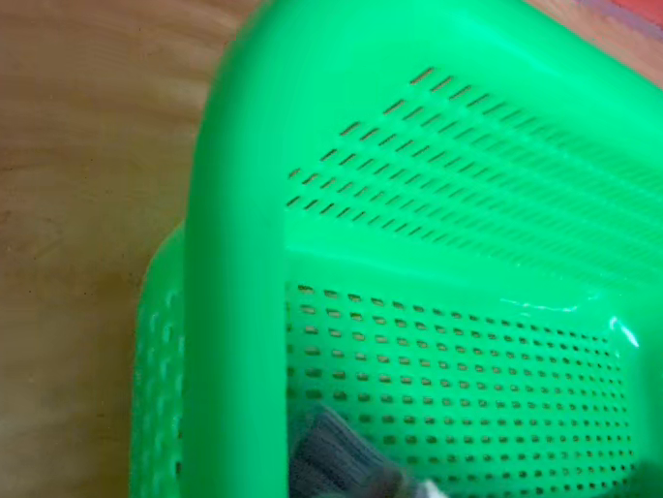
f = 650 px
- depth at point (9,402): 153 mm
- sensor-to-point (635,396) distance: 327 mm
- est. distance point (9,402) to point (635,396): 279 mm
